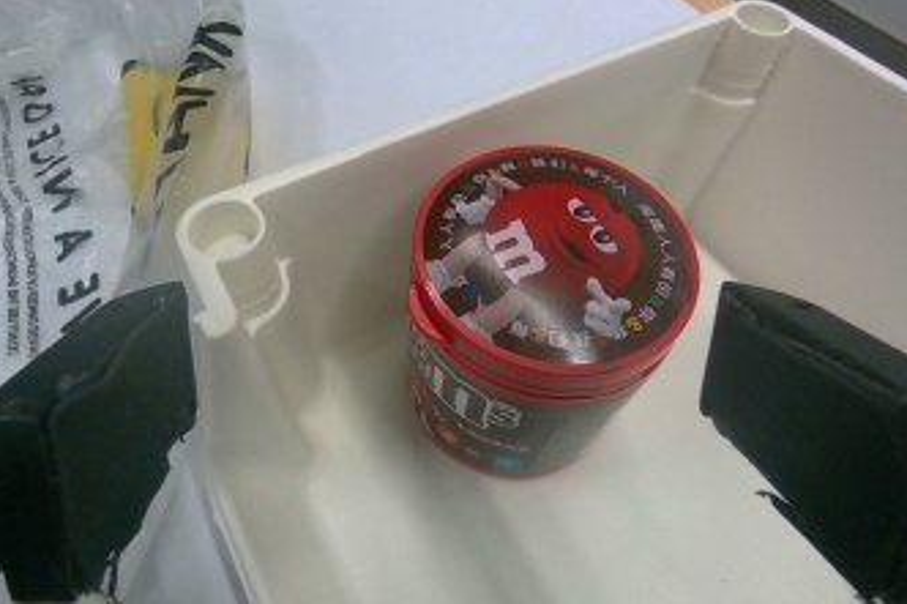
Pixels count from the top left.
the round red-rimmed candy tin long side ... 86 millimeters
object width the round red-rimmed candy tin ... 60 millimeters
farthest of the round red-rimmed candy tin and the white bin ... the white bin
